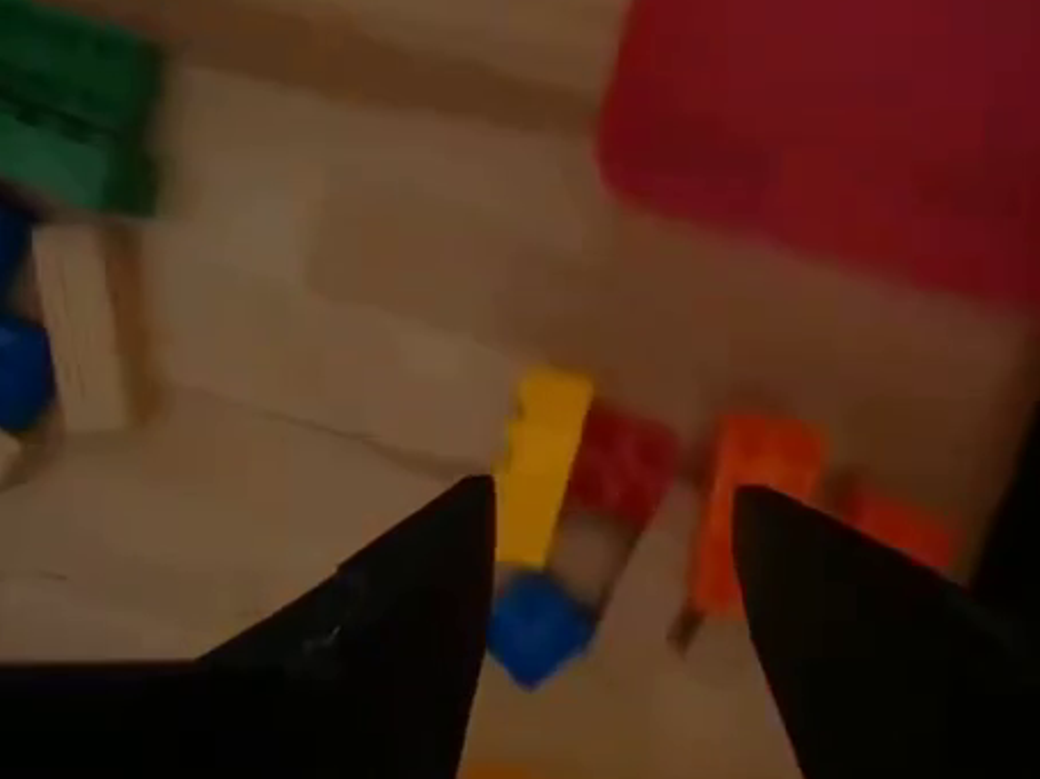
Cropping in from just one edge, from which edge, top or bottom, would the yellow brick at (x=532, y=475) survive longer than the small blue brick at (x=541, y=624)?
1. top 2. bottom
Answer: 2
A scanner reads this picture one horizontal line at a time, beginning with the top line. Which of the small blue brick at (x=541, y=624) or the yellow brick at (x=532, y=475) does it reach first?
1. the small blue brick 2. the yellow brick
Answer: 2
